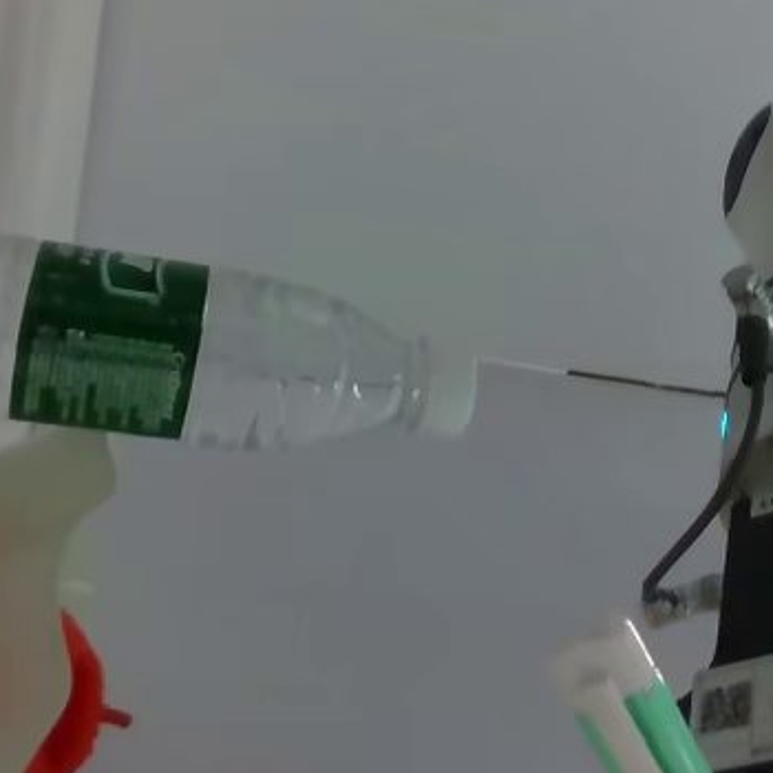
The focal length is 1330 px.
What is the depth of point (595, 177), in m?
0.971
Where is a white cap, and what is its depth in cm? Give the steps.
Position in the image: (451, 380)
Edges: (443, 436), (453, 353)
Size in the image = sqrt((453 - 443)**2 + (436 - 353)**2) = 84 px
Physical size ~ 2.9 cm
Depth = focal length * physical size / size in the image = 1330 * 2.9 / 84 = 45.9 cm
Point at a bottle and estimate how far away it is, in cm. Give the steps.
Position in the image: (40, 330)
Edges: (185, 441), (211, 268)
Size in the image = sqrt((211 - 185)**2 + (441 - 268)**2) = 175 px
Physical size ~ 5.7 cm
Depth = focal length * physical size / size in the image = 1330 * 5.7 / 175 = 43.3 cm
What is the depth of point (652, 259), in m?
1.015
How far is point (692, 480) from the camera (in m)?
0.998
